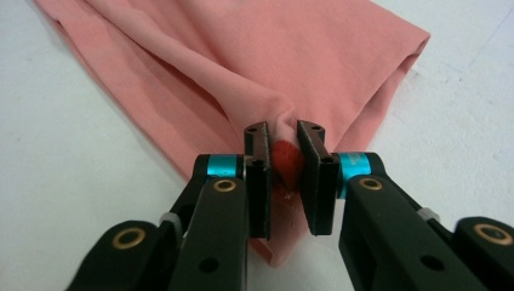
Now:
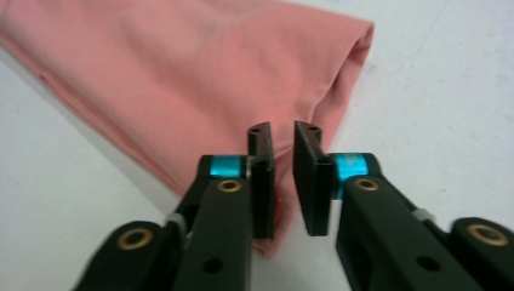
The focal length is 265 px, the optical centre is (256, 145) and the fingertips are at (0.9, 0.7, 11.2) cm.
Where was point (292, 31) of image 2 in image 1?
[339, 25]
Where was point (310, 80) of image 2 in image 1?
[350, 84]
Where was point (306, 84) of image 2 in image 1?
[344, 86]
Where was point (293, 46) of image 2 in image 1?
[338, 39]
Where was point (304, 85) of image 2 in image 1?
[342, 87]
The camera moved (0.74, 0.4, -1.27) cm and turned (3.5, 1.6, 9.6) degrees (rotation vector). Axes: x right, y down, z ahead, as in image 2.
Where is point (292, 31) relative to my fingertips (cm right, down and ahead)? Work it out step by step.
In image 1: (339, 25)
Lens distortion: small
Corrected for the turn = (339, 25) rotated by (-3.5, -1.6, -9.6) degrees = (310, 34)
Disparity in x = 310 − 292 = 18 px
Pixels from centre = 310 − 256 = 54 px
Depth = (focal length × move right − pixels from centre × move ahead) / disparity = (265 × 0.74 − 54 × (-1.27)) / 18 = (196.1 − (-68.58)) / 18 = 264.68 / 18 = 14.7 cm
Right of the camera = (x − centre x) × depth / focal length = (292 − 256) × 14.7 / 265 = 2.0 cm
Down from the camera = (y − centre y) × depth / focal length = (31 − 145) × 14.7 / 265 = -6.3 cm
From the fingertips = (right, down, depth) − fingertips = (2.0, -6.3, 14.7) − (0.9, 0.7, 11.2) = (1.1, -7.0, 3.5) cm
Would the fingertips close on that exact spot? no
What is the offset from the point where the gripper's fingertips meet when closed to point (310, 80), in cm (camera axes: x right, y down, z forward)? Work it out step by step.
In image 1: (350, 84)
Lens distortion: small
Corrected for the turn = (350, 84) rotated by (-3.5, -1.6, -9.6) degrees = (331, 87)
Disparity in x = 331 − 310 = 21 px
Pixels from centre = 331 − 256 = 75 px
Depth = (focal length × move right − pixels from centre × move ahead) / disparity = (265 × 0.74 − 75 × (-1.27)) / 21 = (196.1 − (-95.25)) / 21 = 291.35 / 21 = 13.9 cm
Right of the camera = (x − centre x) × depth / focal length = (310 − 256) × 13.9 / 265 = 2.8 cm
Down from the camera = (y − centre y) × depth / focal length = (80 − 145) × 13.9 / 265 = -3.4 cm
From the fingertips = (right, down, depth) − fingertips = (2.8, -3.4, 13.9) − (0.9, 0.7, 11.2) = (1.9, -4.1, 2.7) cm
Would the fingertips close on that exact spot? no
